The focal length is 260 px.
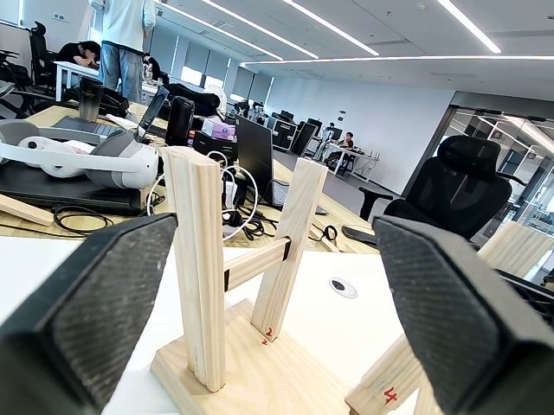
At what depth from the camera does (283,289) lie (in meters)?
0.251

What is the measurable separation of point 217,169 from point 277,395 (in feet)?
0.734

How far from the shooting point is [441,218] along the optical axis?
56.19 inches

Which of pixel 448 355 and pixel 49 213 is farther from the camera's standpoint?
pixel 49 213

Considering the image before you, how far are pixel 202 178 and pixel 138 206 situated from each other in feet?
1.505

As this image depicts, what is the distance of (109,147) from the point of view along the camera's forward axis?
497 mm

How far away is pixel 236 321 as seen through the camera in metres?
0.312

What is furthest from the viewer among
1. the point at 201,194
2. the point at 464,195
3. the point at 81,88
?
the point at 464,195

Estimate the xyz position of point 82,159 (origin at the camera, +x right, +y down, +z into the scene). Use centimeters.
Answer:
(-34.8, -9.8, 47.5)

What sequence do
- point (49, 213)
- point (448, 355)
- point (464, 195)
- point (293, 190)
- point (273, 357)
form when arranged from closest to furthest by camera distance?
point (448, 355) → point (293, 190) → point (273, 357) → point (49, 213) → point (464, 195)

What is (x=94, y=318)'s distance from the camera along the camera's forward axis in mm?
56

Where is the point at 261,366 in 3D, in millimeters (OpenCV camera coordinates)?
(-14, 155, 267)

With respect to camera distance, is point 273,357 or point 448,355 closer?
point 448,355

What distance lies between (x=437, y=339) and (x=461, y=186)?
158.4 centimetres

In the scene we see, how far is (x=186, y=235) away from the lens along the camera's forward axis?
0.475 ft

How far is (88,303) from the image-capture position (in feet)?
0.180

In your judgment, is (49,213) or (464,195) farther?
(464,195)

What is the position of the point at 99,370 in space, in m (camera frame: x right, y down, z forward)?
(-0.039, 0.035, 0.058)

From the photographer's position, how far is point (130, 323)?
0.227 ft

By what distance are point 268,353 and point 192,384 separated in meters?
0.083

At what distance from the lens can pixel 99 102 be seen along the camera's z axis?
1.103m

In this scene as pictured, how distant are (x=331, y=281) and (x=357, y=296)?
0.179 feet

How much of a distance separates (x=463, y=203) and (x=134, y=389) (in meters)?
1.536
